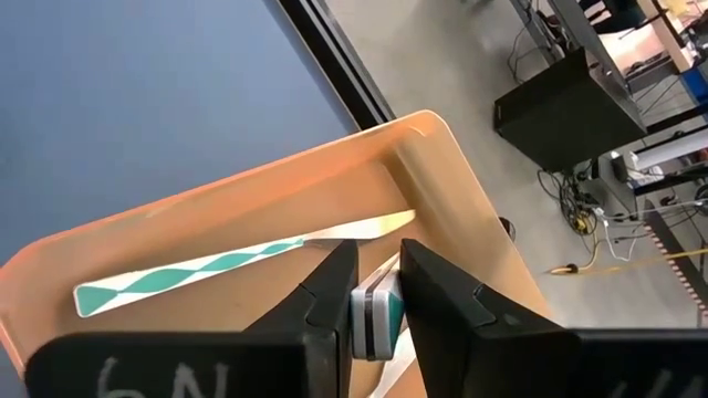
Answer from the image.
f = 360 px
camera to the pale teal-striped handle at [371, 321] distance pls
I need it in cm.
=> 8
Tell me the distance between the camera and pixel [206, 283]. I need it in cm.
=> 20
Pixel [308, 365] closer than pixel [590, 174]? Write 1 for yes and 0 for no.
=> 1
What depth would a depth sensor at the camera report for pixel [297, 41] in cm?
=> 31
